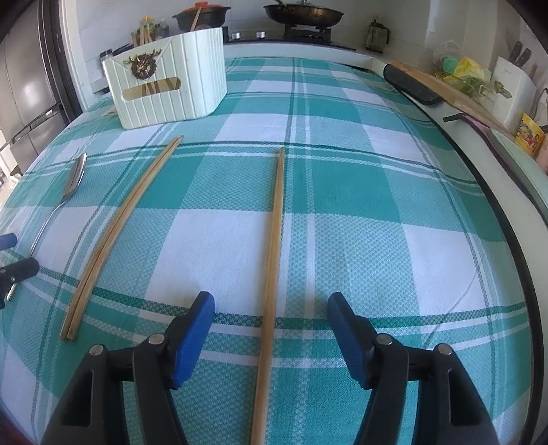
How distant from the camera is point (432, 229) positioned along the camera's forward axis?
0.15m

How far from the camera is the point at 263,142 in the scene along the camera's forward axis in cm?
22.0

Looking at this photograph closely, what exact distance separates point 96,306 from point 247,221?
128mm

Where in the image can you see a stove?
[303, 33]

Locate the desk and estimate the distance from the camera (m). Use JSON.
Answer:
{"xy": [364, 203], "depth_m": 0.168}

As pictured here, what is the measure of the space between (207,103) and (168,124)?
61mm

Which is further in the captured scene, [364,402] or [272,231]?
[272,231]

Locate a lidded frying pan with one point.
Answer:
(303, 12)

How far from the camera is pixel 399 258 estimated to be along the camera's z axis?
137 millimetres

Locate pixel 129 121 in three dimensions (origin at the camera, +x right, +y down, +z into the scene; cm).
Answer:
(-21.3, -15.5, 25.1)

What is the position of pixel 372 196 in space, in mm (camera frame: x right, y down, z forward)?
(83, -22, 174)

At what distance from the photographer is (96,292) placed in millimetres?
114

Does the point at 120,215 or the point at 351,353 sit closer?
the point at 351,353

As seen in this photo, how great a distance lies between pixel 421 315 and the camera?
11.0 centimetres

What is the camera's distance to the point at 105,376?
0.141ft

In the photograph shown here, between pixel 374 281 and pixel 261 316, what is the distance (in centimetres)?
7.4

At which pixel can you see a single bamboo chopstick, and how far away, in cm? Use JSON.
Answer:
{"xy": [271, 275], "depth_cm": 13.0}

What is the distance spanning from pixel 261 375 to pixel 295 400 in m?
0.02

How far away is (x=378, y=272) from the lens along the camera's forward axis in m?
0.13

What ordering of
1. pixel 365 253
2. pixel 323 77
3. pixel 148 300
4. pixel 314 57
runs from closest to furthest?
pixel 148 300
pixel 365 253
pixel 323 77
pixel 314 57

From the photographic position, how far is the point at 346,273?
13.1 cm

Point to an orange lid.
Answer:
(202, 5)
